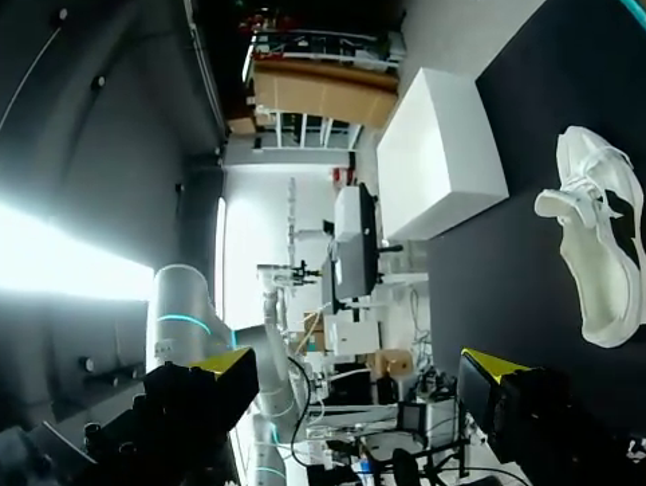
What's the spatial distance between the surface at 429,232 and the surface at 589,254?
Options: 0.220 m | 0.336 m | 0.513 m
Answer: 0.513 m
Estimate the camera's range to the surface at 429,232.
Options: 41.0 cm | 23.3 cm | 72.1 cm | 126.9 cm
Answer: 72.1 cm
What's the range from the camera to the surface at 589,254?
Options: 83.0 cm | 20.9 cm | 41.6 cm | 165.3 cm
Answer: 20.9 cm
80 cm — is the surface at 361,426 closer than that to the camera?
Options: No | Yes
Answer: No
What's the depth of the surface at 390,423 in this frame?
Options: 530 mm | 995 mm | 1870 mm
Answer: 1870 mm
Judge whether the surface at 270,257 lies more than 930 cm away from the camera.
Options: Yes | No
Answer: No
